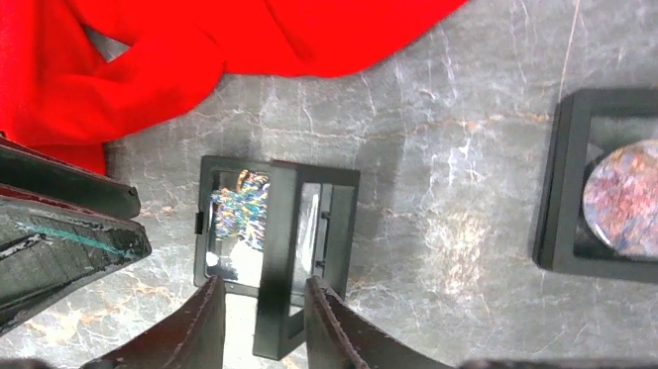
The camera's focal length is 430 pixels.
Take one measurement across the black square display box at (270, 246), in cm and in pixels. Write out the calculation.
Actual size ≈ 6.7 cm
Endpoints: (258, 355), (281, 162)
Size in pixels = √((281 − 258)² + (355 − 162)²) = 194 px
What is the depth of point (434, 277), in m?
0.198
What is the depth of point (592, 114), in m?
0.155
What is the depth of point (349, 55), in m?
0.190
